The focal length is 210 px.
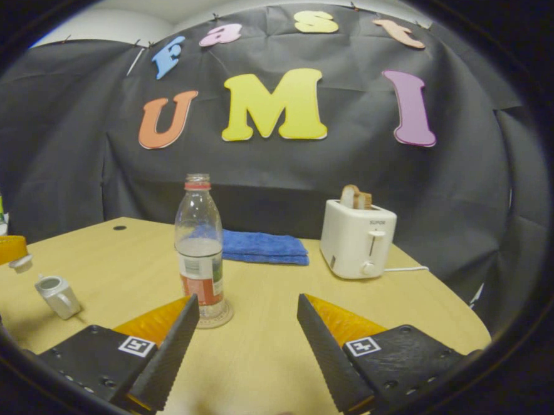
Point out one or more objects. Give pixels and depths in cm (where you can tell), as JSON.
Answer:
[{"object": "worktop", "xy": [261, 356], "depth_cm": 18.4}, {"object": "teapot", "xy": [57, 295]}, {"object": "lid", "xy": [20, 263]}, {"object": "water bottle", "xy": [198, 250]}]

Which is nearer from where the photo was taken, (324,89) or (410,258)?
(410,258)

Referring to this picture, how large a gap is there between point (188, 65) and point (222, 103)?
16.90 inches

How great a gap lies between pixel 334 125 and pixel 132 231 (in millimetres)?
843

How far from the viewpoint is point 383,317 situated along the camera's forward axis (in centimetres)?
25.5

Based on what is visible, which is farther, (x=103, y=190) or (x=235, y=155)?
(x=103, y=190)

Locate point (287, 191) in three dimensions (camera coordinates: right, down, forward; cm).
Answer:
(3.6, -5.7, 64.1)

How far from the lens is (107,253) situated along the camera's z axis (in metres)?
0.392

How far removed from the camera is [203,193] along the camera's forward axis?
0.766 ft

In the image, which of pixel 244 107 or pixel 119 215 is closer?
pixel 244 107

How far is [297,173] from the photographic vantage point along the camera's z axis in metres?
0.628

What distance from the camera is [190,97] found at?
2.305 feet

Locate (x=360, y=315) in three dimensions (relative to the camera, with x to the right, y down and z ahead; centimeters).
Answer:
(14.7, 20.2, 27.3)

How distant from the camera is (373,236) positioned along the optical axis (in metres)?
0.366

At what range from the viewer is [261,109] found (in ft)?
2.082

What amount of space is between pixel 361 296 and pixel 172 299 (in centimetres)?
35.0

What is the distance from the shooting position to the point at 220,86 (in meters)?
0.667

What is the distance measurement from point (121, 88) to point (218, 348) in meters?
1.543
